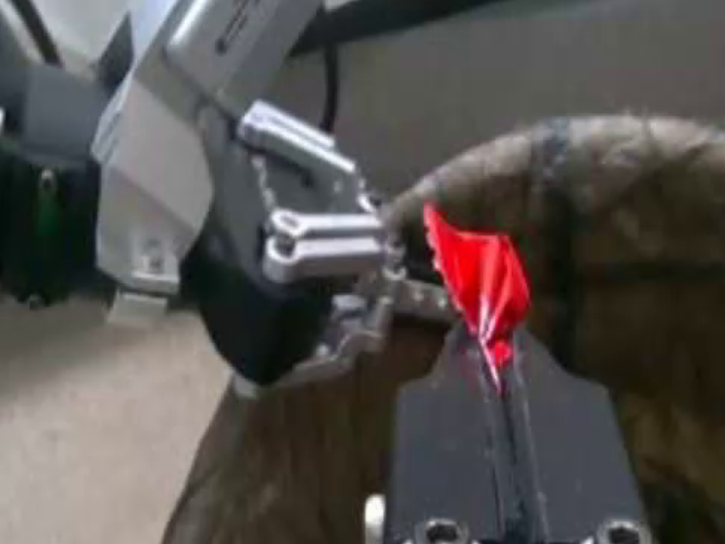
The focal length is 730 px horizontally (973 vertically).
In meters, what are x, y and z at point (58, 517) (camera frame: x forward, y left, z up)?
(0.697, 0.285, -0.175)

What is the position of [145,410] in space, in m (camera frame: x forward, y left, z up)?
(0.772, 0.224, -0.110)

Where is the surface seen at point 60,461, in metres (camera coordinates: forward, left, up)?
(0.740, 0.299, -0.143)

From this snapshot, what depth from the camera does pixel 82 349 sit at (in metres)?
0.84

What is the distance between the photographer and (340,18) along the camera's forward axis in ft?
2.83

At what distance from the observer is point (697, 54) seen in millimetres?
980

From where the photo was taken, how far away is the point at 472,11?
0.91 meters

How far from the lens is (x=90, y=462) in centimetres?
73.5

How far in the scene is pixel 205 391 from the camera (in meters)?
0.78

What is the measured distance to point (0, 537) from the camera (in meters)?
0.69

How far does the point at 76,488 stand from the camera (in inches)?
28.26

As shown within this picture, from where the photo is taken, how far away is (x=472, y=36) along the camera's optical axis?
2.973ft
